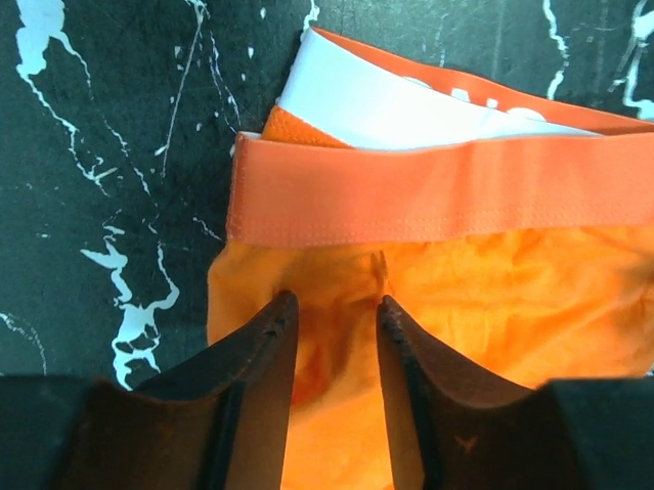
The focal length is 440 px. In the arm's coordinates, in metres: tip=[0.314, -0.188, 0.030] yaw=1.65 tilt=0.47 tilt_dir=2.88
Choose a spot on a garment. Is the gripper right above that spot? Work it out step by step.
Garment: pixel (540, 217)
Spot straight below the gripper: (334, 302)
Gap right in the picture: about 0.065 m
Gap up in the picture: about 0.030 m
Picture right, in the arm's axes = (cos(yaw), sin(yaw)) = (cos(1.65), sin(1.65)) = (-0.079, 0.997)
Picture up, in the arm's axes = (-sin(yaw), cos(yaw)) = (-0.997, -0.079)
Move = gap right * picture right + gap up * picture up = 0.065 * (-0.079, 0.997) + 0.030 * (-0.997, -0.079) = (-0.035, 0.062) m
New position = tip + move = (0.314, -0.188) + (-0.035, 0.062) = (0.279, -0.126) m
Distance to move = sqrt((-0.035)^2 + 0.062^2) = 0.071 m
Lined up (within 0.02 m)? 0.071 >= 0.02, so no
